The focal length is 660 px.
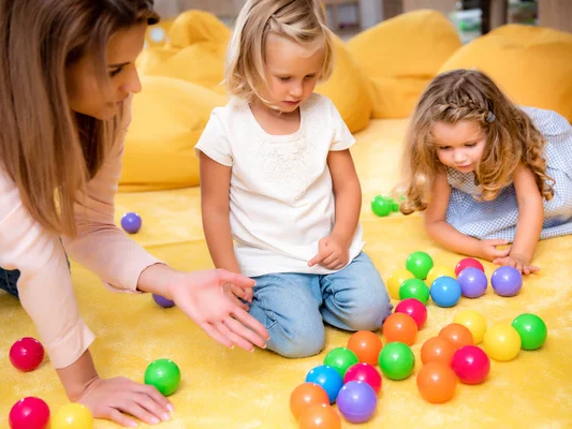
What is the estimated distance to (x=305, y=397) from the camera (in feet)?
3.52

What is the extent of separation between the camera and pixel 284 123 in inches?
57.2

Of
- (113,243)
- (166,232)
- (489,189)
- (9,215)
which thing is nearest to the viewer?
(9,215)

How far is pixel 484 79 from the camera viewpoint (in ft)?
5.22

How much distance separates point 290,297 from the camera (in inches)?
53.5

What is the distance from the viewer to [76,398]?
1.15 meters

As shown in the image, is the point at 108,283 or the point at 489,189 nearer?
the point at 108,283

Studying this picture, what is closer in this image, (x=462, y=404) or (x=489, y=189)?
(x=462, y=404)

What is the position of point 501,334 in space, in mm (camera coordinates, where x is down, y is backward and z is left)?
(219, -1208, -395)

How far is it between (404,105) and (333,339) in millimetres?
1932

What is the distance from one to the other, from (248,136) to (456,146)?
0.51 meters

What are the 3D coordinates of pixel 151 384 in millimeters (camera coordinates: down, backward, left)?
(302, -1179, 238)

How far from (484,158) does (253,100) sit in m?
0.57

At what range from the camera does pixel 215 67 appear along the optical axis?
296cm

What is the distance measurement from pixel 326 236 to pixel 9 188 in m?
0.68

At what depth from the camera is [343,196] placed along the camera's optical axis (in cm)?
150

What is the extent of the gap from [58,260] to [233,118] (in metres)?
0.51

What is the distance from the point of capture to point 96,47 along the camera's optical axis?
37.3 inches

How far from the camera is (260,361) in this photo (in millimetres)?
1301

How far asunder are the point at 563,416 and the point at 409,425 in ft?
0.79

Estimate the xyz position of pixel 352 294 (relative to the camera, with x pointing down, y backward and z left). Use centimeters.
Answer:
(16, -135, -14)

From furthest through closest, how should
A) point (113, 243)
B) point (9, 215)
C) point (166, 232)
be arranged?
point (166, 232), point (113, 243), point (9, 215)

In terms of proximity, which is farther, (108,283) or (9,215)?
(108,283)
